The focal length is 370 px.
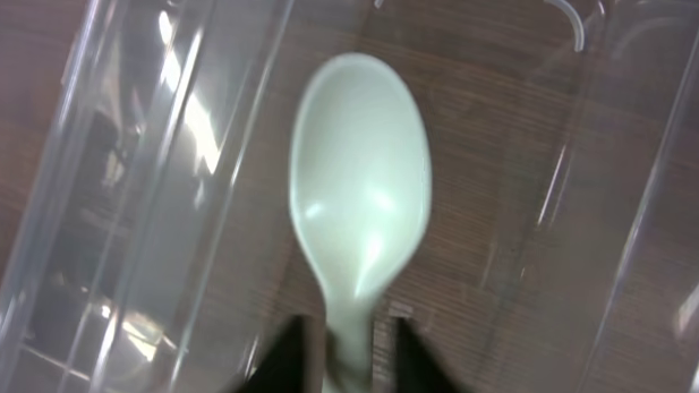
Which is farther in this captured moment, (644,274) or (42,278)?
(42,278)

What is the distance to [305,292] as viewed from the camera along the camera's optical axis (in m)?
0.191

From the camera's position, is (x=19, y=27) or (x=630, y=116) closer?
(x=630, y=116)

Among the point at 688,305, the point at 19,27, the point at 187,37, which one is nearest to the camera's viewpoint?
the point at 688,305

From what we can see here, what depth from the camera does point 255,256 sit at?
7.74 inches

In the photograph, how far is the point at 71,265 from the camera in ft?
0.712

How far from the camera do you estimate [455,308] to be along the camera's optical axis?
0.177 metres

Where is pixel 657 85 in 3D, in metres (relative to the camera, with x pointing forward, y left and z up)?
(0.165, -0.140, 0.050)

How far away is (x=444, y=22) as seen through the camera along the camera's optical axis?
18.3 cm

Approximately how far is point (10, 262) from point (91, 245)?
5.9cm

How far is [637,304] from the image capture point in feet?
0.536

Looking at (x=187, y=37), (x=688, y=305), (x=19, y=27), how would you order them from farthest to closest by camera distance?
1. (x=19, y=27)
2. (x=187, y=37)
3. (x=688, y=305)

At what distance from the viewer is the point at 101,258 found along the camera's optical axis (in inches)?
8.41

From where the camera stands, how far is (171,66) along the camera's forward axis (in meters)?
0.209

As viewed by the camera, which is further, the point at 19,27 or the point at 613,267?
the point at 19,27

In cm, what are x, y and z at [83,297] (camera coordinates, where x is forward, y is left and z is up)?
(21.5, 15.8, -6.0)

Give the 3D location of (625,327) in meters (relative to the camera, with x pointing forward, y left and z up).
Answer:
(0.164, -0.125, -0.059)

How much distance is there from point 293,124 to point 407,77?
0.206 ft

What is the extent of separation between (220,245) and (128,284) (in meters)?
0.062

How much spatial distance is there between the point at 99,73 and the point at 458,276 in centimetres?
23.6

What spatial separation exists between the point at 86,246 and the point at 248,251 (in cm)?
10.3

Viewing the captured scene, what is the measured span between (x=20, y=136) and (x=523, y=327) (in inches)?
12.22

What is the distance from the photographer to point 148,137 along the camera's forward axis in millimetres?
211
